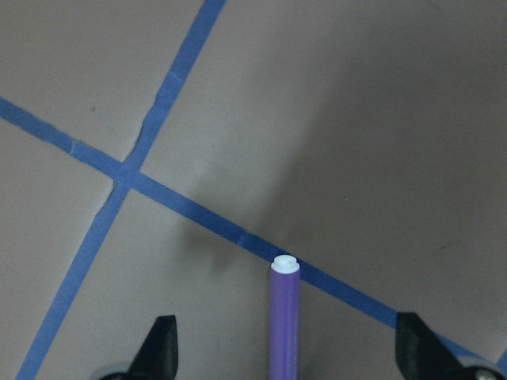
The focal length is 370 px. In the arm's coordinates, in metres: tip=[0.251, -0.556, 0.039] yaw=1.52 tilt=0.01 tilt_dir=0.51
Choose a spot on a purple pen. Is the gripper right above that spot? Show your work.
Purple pen: pixel (286, 272)
Going straight down, the gripper lands at: (279, 290)
Offset right in the image ≈ 0.004 m
Offset up in the image ≈ 0.010 m
Image right, in the arm's axes = (cos(yaw), sin(yaw)) = (cos(1.52), sin(1.52)) = (0.051, 0.999)
Image up, in the arm's axes = (-sin(yaw), cos(yaw)) = (-0.999, 0.051)
Move = offset right * image right + offset up * image up = 0.004 * (0.051, 0.999) + 0.010 * (-0.999, 0.051) = (-0.010, 0.005) m
Target = tip + move = (0.251, -0.556) + (-0.010, 0.005) = (0.241, -0.551) m
Distance to move = sqrt((-0.010)^2 + 0.005^2) = 0.011 m
Lined up (within 0.02 m)? 0.011 < 0.02, so yes
